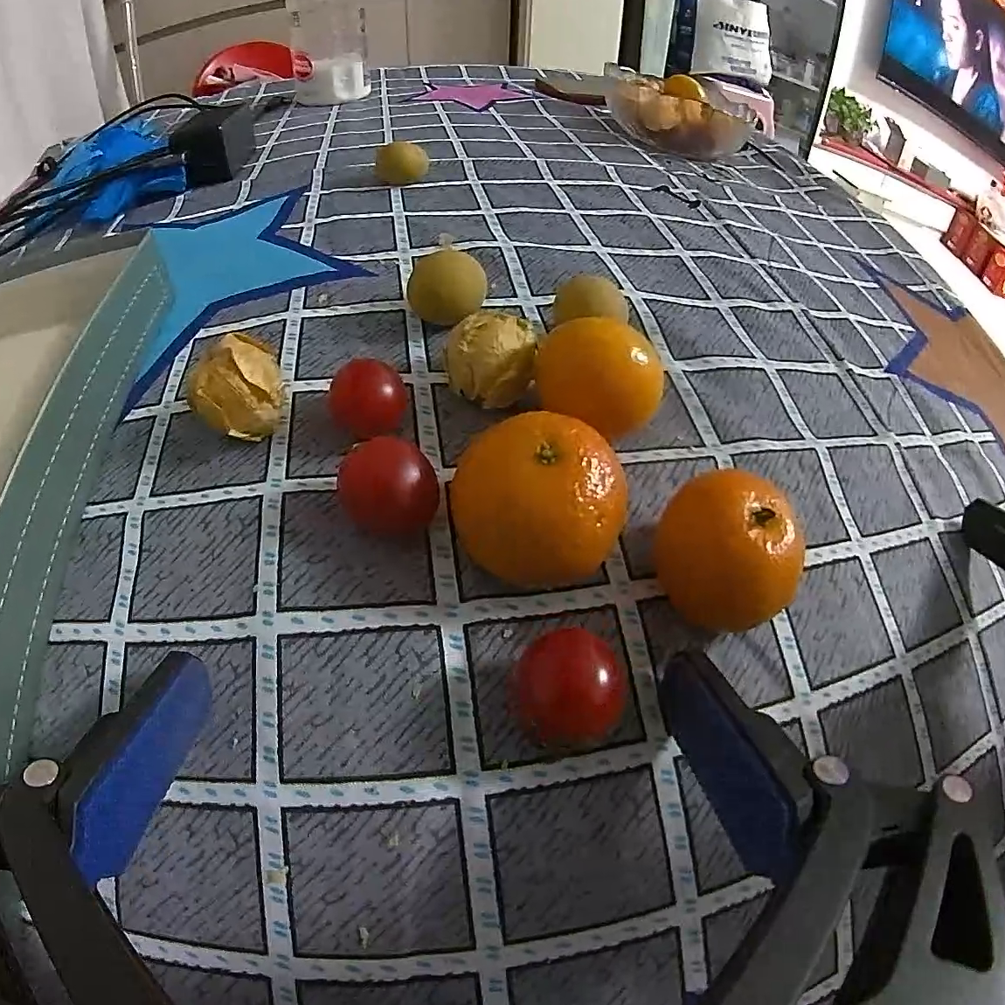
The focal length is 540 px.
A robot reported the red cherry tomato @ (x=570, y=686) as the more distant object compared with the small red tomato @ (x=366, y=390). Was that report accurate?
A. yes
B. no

B

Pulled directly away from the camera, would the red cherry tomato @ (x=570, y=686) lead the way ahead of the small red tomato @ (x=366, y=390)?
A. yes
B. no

B

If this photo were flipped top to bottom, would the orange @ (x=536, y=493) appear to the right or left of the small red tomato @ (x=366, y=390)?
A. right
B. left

A

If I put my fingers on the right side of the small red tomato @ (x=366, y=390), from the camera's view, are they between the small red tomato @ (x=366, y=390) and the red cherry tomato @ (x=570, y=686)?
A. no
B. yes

B

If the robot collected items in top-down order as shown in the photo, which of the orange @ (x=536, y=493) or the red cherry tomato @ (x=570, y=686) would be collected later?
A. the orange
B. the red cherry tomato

B

